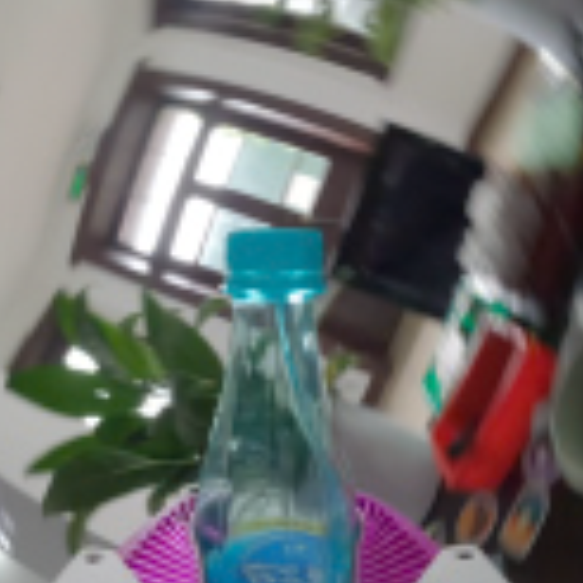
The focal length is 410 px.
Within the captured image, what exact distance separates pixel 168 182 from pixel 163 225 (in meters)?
0.463

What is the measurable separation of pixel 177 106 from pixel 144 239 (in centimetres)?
148.9

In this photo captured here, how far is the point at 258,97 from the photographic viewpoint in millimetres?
3838

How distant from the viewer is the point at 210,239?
4.277 meters

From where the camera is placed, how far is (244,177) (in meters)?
4.164

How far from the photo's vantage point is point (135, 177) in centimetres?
420.2

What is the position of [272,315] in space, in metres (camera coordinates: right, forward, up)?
(-0.004, 0.099, -0.006)

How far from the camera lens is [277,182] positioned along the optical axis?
416.5 cm

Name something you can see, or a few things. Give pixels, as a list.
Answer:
- clear capped water bottle [277, 462]

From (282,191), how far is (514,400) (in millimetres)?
4003

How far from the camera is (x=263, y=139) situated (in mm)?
4044

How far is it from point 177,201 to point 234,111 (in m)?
1.122

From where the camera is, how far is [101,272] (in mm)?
4110

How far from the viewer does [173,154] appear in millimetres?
4119

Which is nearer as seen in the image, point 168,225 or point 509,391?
point 509,391

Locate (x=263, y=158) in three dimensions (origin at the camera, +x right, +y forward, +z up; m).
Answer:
(-0.280, 4.103, 1.368)

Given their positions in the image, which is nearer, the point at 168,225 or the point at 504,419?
the point at 504,419
